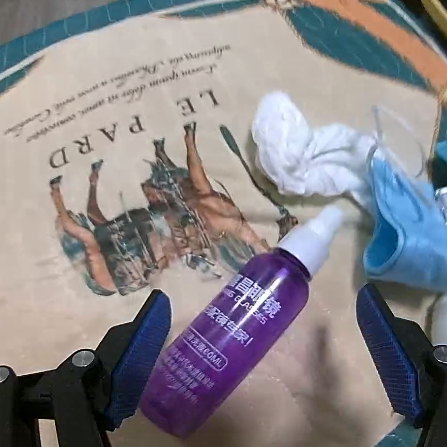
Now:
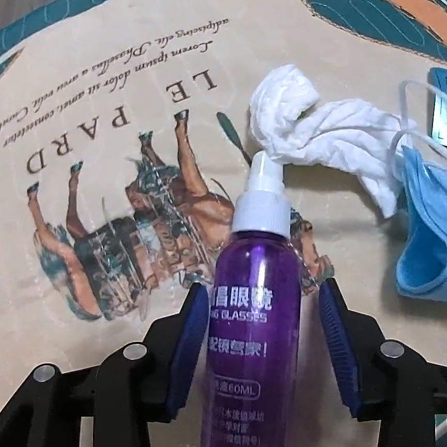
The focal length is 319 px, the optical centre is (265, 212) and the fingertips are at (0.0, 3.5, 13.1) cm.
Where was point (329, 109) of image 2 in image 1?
[318, 136]
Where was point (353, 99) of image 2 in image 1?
[336, 123]
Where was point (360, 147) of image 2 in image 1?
[343, 166]
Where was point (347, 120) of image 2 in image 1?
[332, 144]
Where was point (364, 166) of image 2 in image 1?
[350, 184]
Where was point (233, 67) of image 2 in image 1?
[234, 88]
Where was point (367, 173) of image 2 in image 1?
[352, 189]
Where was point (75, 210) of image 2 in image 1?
[95, 200]
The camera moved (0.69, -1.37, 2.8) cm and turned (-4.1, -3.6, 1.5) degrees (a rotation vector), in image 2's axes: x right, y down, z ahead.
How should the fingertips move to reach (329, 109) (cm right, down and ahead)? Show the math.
Match in image 1: (318, 136)
Lens distortion: too large to triangulate
Depth by eye ≈ 13.9 cm
Right of the camera ≈ 2.9 cm
Down from the camera ≈ -4.7 cm
From the fingertips = (right, down, depth) - fingertips = (2.9, -4.7, 13.9) - (0.0, 3.5, 13.1) = (2.9, -8.2, 0.8) cm
Between the fingers? no
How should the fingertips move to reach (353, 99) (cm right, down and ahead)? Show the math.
Match in image 1: (336, 123)
Lens distortion: too large to triangulate
Depth by eye ≈ 14.7 cm
Right of the camera ≈ 4.4 cm
Down from the camera ≈ -5.6 cm
From the fingertips = (right, down, depth) - fingertips = (4.4, -5.6, 14.7) - (0.0, 3.5, 13.1) = (4.4, -9.1, 1.6) cm
Between the fingers? no
